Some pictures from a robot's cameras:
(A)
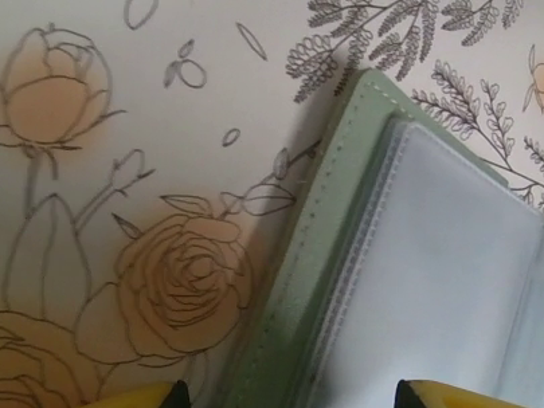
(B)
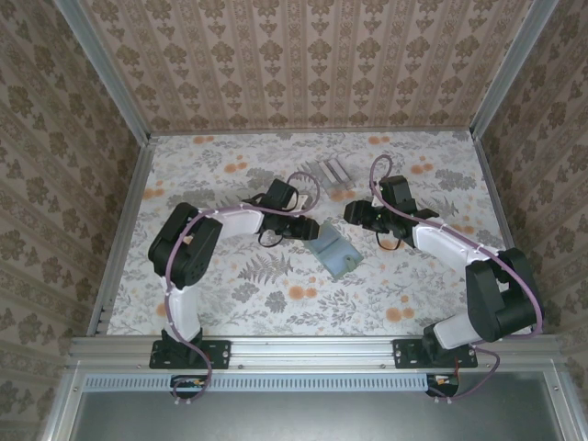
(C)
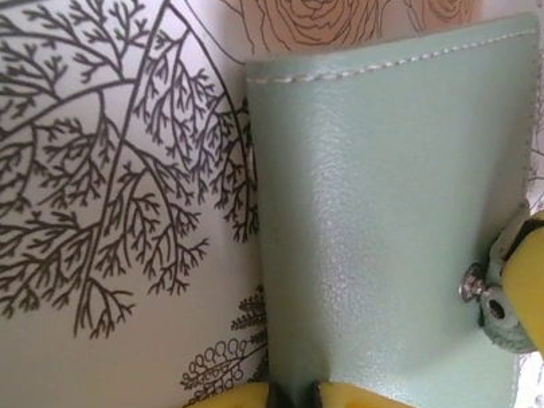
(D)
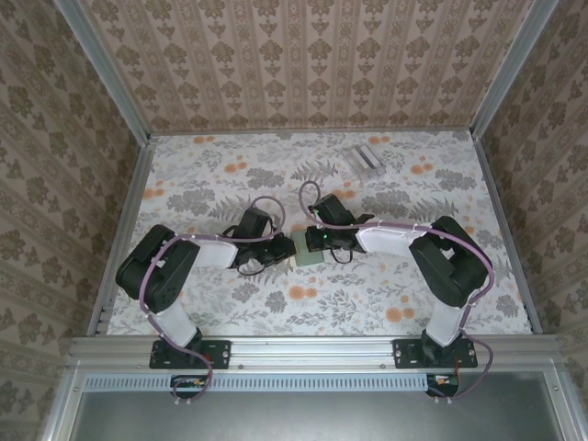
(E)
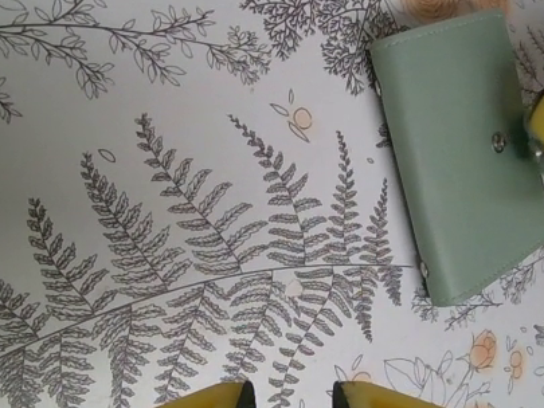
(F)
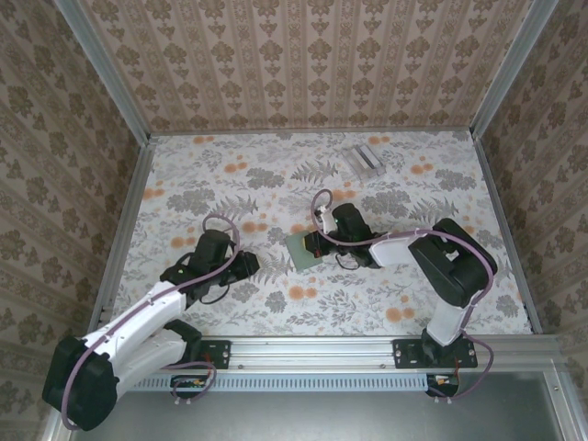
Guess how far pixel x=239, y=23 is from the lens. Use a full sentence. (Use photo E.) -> Relative to the camera, pixel x=239, y=23 sits at a depth of 16.9 cm.
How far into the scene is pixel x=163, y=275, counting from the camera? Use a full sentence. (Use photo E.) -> Pixel x=163, y=275 appears at a camera distance of 15.3 cm.
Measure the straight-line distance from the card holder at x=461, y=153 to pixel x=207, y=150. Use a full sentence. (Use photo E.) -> Going straight from the card holder at x=461, y=153 to pixel x=207, y=150 covers 10.1 cm.
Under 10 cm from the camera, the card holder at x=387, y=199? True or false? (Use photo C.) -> true
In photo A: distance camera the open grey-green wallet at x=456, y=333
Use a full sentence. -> The open grey-green wallet at x=456, y=333 lies at roughly 12.7 cm from the camera.
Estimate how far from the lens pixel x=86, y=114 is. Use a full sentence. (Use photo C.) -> Pixel x=86, y=114 is at a depth of 6.4 cm.
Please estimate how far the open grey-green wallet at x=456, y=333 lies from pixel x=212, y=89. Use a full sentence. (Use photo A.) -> From the open grey-green wallet at x=456, y=333 to pixel x=212, y=89 it is 8.3 cm.
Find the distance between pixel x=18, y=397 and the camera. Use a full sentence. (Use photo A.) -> Pixel x=18, y=397 appears at a camera distance of 8.2 cm.
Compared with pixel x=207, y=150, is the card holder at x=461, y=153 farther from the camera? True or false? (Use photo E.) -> true
